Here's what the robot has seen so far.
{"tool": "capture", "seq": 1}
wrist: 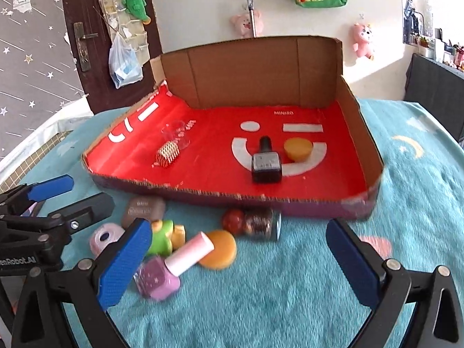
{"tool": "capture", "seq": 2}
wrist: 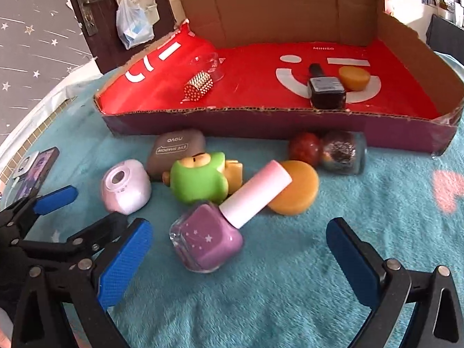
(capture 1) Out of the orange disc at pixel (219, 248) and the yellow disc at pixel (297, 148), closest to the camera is the orange disc.
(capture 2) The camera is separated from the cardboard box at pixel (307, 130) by 148mm.
